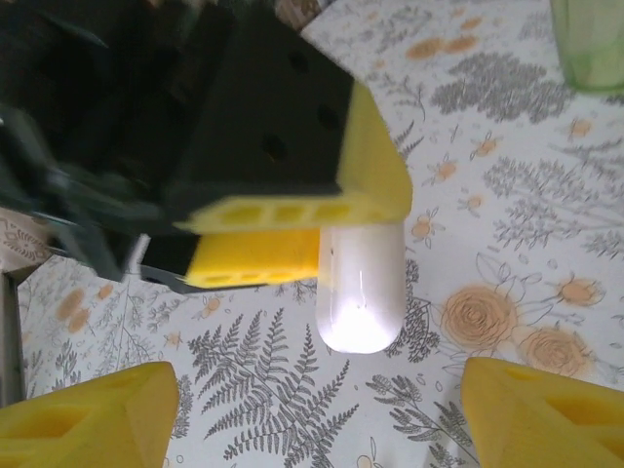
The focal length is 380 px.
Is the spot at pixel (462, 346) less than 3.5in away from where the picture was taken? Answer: no
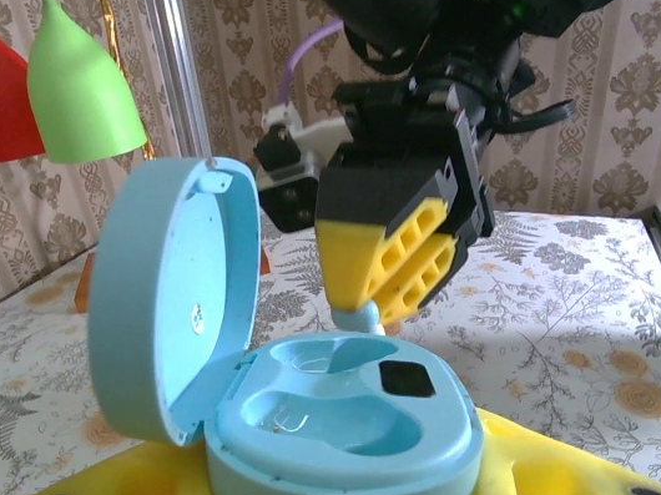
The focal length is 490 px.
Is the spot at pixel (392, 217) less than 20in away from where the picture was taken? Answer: yes
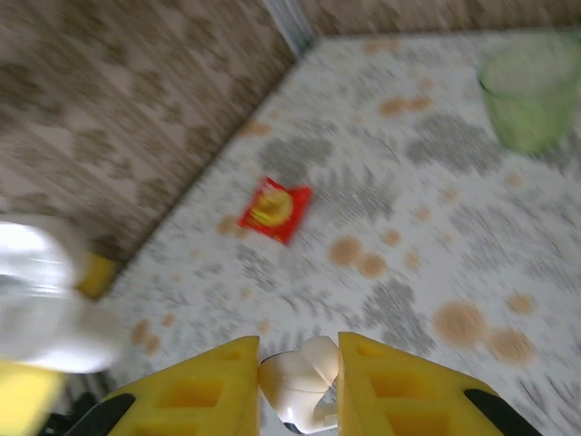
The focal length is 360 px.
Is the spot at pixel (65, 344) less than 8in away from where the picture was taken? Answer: yes
